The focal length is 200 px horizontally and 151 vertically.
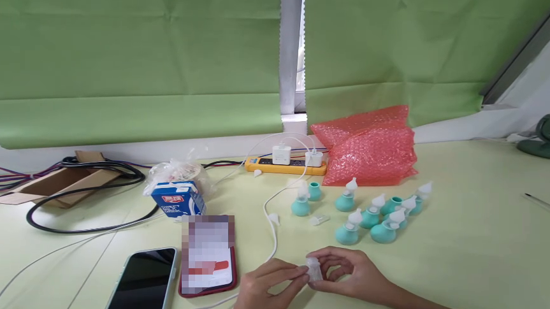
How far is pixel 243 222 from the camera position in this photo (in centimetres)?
37.4

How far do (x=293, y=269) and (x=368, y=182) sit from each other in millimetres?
341

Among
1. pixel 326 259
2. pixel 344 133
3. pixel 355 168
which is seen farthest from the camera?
pixel 344 133

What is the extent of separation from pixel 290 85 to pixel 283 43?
0.12 m

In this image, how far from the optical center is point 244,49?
1.713 ft

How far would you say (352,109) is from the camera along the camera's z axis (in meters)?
0.58

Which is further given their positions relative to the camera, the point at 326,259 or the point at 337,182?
the point at 337,182

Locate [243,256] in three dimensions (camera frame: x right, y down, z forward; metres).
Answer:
(-0.052, 0.223, 0.306)

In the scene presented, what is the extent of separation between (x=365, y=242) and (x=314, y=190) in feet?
0.52

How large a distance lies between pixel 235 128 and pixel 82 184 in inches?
15.36

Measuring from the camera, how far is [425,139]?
69.1 cm

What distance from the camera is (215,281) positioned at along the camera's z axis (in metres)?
0.26

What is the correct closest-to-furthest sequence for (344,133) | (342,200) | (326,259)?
(326,259)
(342,200)
(344,133)

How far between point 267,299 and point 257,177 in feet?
1.18

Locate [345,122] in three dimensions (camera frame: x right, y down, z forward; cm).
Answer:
(19.0, -11.0, 57.0)

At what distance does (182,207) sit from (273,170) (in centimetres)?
25.1

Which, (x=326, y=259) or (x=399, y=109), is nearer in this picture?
(x=326, y=259)

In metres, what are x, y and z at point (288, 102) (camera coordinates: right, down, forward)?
(0.038, -0.194, 0.631)

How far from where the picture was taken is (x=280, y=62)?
0.56 m

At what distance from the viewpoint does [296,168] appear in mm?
505

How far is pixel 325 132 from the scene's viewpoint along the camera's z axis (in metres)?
0.56

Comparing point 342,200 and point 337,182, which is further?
point 337,182

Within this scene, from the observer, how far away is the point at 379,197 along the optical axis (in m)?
0.33
